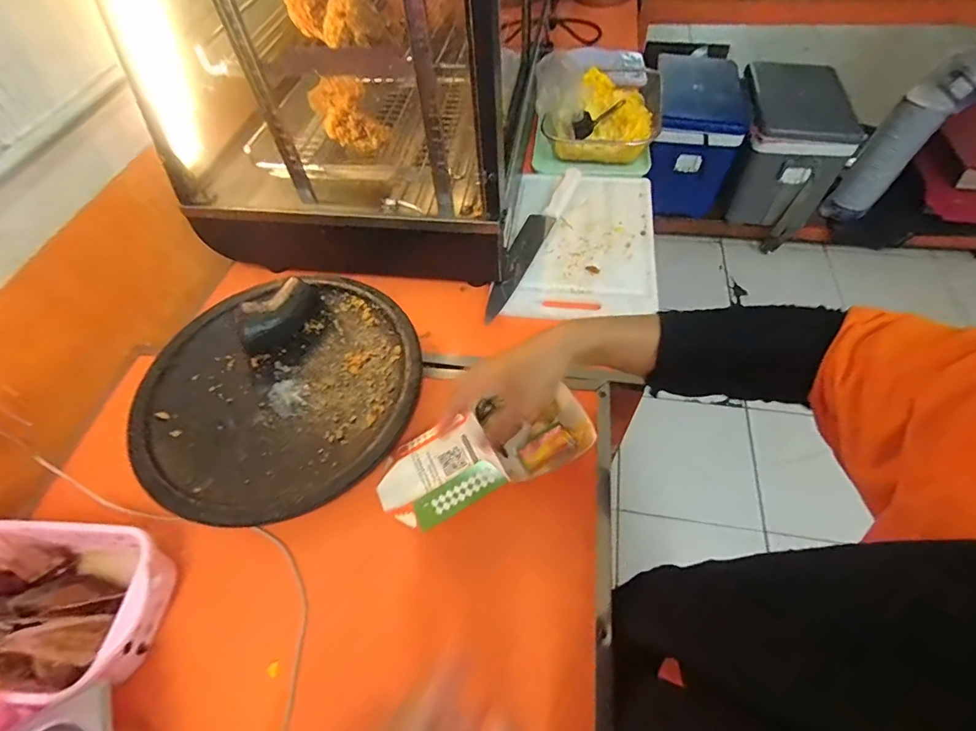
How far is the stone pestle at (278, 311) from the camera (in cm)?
62.3
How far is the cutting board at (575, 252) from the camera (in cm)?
74.9
